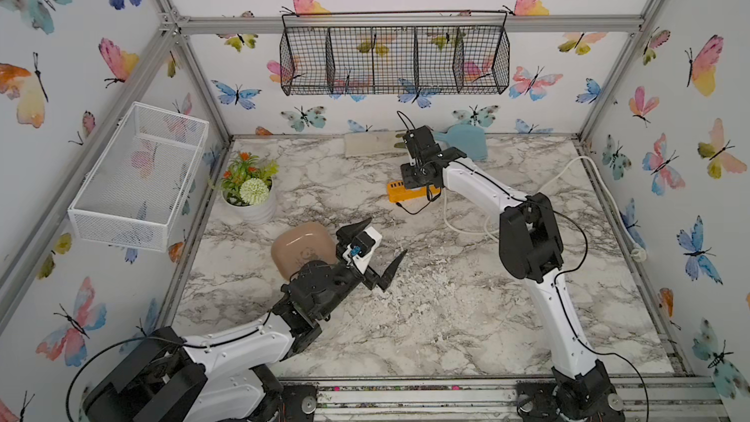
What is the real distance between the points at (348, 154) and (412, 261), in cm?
39.9
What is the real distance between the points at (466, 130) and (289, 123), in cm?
58.2
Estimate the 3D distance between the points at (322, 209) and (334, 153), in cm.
21.3
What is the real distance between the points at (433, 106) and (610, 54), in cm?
50.4
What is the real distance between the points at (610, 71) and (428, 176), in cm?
69.6
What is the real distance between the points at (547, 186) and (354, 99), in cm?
63.0
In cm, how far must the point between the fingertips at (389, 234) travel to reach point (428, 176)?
14.3
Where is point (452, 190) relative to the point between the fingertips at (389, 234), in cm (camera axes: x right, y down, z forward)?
13.0, -9.0, 0.3
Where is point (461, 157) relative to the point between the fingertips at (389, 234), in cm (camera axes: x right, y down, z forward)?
14.7, -15.6, 0.2
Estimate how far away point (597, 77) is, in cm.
110.5
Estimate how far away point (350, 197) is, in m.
1.084
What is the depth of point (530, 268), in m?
0.621
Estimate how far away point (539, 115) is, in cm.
120.3
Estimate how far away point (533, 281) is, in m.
0.629
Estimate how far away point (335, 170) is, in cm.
114.5
